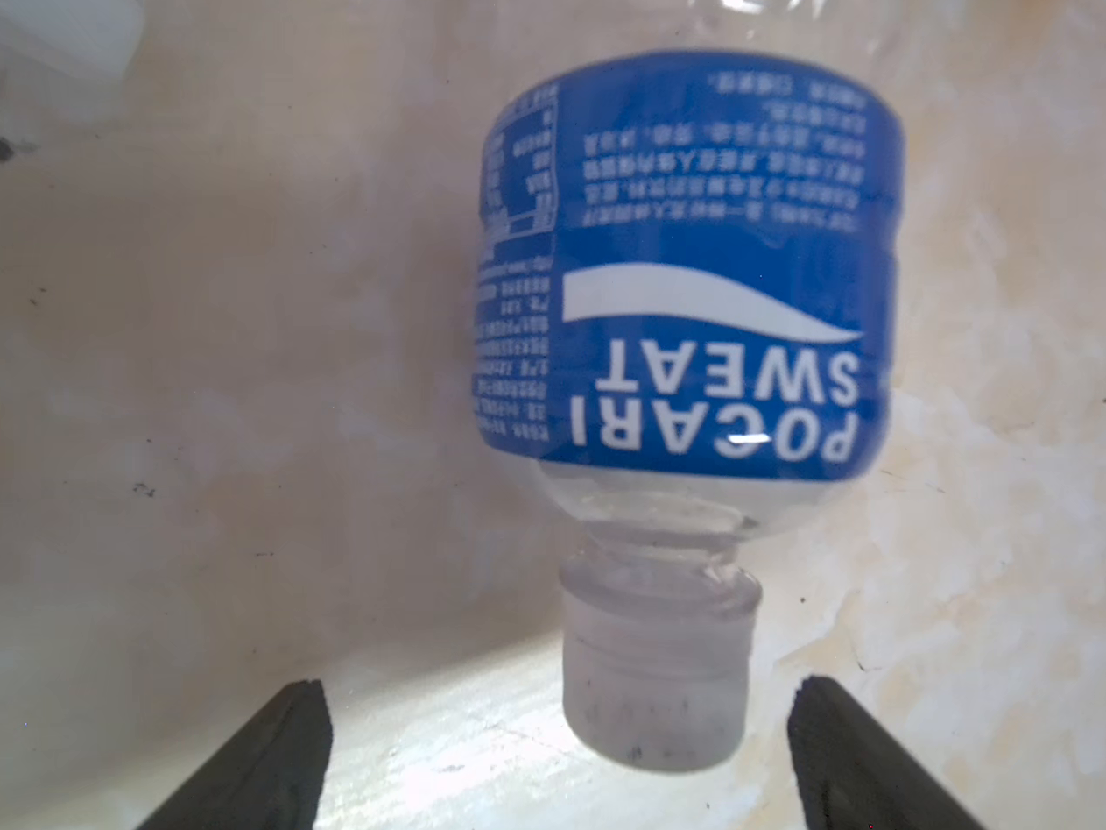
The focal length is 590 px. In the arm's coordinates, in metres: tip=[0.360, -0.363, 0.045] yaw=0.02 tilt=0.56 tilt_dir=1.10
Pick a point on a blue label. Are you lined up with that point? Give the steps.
Blue label: at (686, 282)
Spot straight below the gripper: (552, 718)
Offset right in the image ~ 0.007 m
Offset up in the image ~ 0.061 m
Image right, in the arm's axes = (cos(yaw), sin(yaw)) = (cos(0.02), sin(0.02)) = (1.000, 0.020)
Image up, in the arm's axes = (-sin(yaw), cos(yaw)) = (-0.020, 1.000)
Move = offset right * image right + offset up * image up = 0.007 * (1.000, 0.020) + 0.061 * (-0.020, 1.000) = (0.006, 0.061) m
Goal = tip + move = (0.360, -0.363) + (0.006, 0.061) = (0.366, -0.302) m
Length of the move = sqrt(0.006**2 + 0.061**2) = 0.061 m
Lined up (within 0.02 m)? 0.061 >= 0.02, so no
